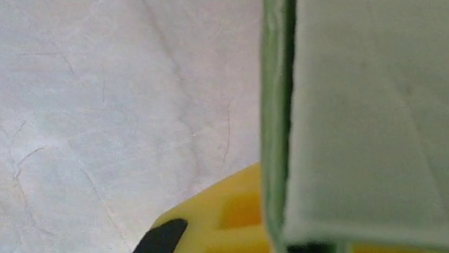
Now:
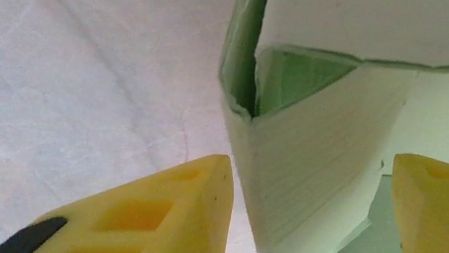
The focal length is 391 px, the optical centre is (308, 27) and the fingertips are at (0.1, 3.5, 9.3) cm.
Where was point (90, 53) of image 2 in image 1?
[154, 40]
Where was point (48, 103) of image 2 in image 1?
[106, 90]
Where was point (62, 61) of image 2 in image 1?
[127, 47]
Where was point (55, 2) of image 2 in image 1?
out of view
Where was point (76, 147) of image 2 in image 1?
[124, 136]
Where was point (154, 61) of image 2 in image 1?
[211, 48]
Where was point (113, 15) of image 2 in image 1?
[181, 3]
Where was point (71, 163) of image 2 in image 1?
[116, 153]
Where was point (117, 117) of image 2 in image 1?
[168, 106]
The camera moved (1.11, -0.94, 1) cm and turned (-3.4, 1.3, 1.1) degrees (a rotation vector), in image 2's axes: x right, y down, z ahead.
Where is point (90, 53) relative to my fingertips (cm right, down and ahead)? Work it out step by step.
Match in image 1: (154, 40)
Lens distortion: small
Without the rotation = (154, 40) rotated by (3.4, -1.3, -1.1) degrees = (144, 20)
Shift in x = 144 − 90 = 54 px
Pixels from centre = 144 − 308 = -164 px
Depth = (focal length × move right − pixels from centre × move ahead) / shift = (391 × 1.11 − (-164) × 1) / 54 = (434.01 − (-164)) / 54 = 598.01 / 54 = 11.1 cm
Right of the camera = (x − centre x) × depth / focal length = (90 − 308) × 11.1 / 391 = -6.2 cm
Down from the camera = (y − centre y) × depth / focal length = (53 − 27) × 11.1 / 391 = 0.7 cm
From the fingertips = (right, down, depth) − fingertips = (-6.2, 0.7, 11.1) − (0.1, 3.5, 9.3) = (-6.3, -2.8, 1.8) cm
Would closing now pinch that exact spot? no
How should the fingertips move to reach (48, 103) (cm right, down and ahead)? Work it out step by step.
Match in image 1: (106, 90)
Lens distortion: small
Without the rotation = (106, 90) rotated by (3.4, -1.3, -1.1) degrees = (97, 71)
Shift in x = 97 − 48 = 49 px
Pixels from centre = 97 − 308 = -211 px
Depth = (focal length × move right − pixels from centre × move ahead) / shift = (391 × 1.11 − (-211) × 1) / 49 = (434.01 − (-211)) / 49 = 645.01 / 49 = 13.2 cm
Right of the camera = (x − centre x) × depth / focal length = (48 − 308) × 13.2 / 391 = -8.8 cm
Down from the camera = (y − centre y) × depth / focal length = (103 − 27) × 13.2 / 391 = 2.6 cm
From the fingertips = (right, down, depth) − fingertips = (-8.8, 2.6, 13.2) − (0.1, 3.5, 9.3) = (-8.9, -0.9, 3.9) cm
Would closing now pinch that exact spot? no
